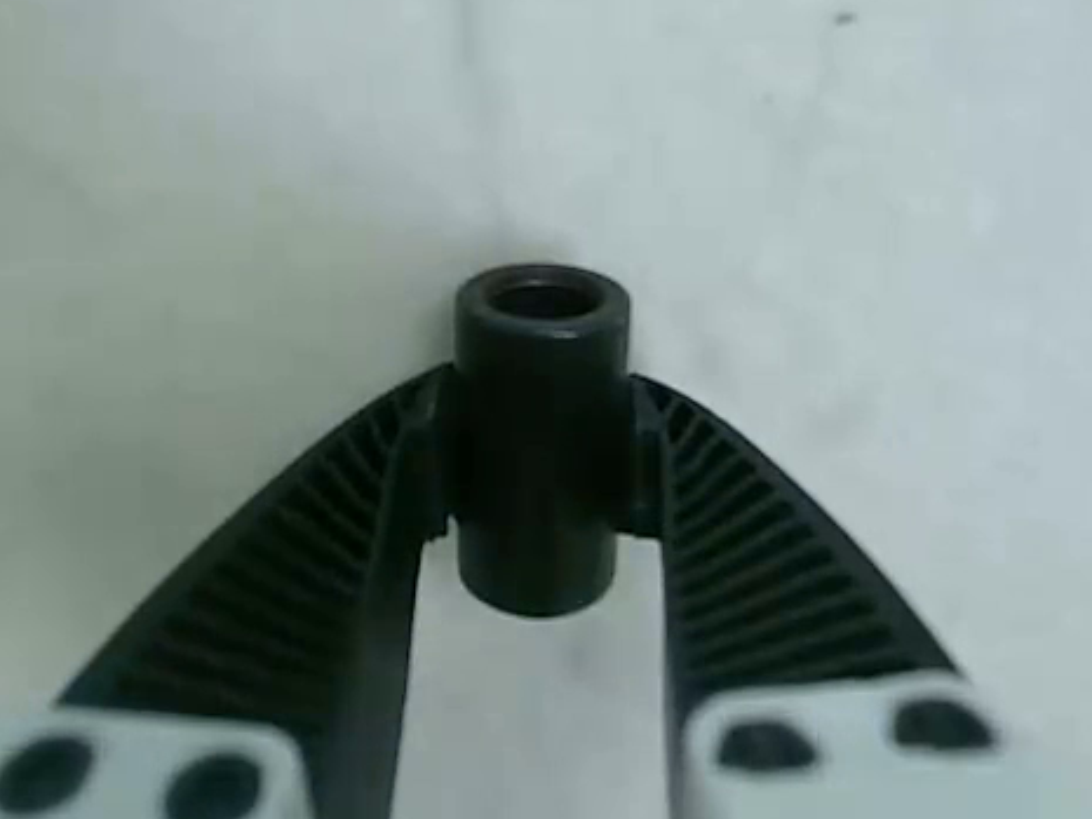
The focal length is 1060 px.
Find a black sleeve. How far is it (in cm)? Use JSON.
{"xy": [538, 383], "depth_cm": 12.0}
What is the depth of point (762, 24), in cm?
13.8
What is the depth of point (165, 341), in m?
0.144
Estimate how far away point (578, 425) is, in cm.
12.3
